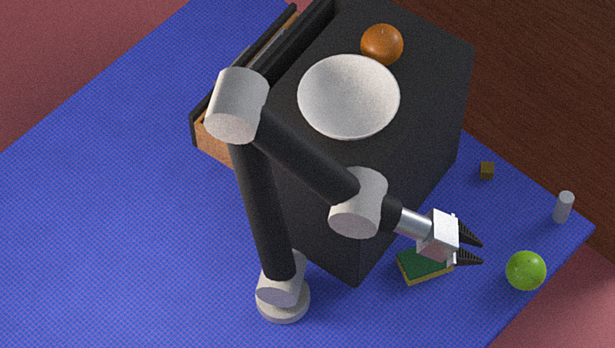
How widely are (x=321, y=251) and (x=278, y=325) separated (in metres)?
0.177

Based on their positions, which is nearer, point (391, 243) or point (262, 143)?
point (262, 143)

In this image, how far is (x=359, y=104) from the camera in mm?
2366

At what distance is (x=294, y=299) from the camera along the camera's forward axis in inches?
97.53

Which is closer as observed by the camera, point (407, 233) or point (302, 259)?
point (407, 233)

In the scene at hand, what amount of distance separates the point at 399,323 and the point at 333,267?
0.589 feet

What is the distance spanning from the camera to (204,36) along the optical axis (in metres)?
2.968

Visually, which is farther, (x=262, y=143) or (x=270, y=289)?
(x=270, y=289)

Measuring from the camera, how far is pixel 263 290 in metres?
2.476

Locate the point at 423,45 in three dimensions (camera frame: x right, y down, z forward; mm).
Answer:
(228, -252, 2444)

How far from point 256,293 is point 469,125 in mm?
1216

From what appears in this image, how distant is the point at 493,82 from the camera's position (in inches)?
129.11

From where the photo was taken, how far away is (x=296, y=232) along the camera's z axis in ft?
8.475

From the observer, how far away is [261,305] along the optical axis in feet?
8.400

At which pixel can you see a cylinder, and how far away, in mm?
[563, 206], 2635 mm

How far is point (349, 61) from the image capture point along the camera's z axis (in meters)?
2.367

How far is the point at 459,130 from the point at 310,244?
0.406 meters

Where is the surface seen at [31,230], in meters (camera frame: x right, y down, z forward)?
(-0.596, 0.123, 2.696)

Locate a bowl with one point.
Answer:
[348, 96]
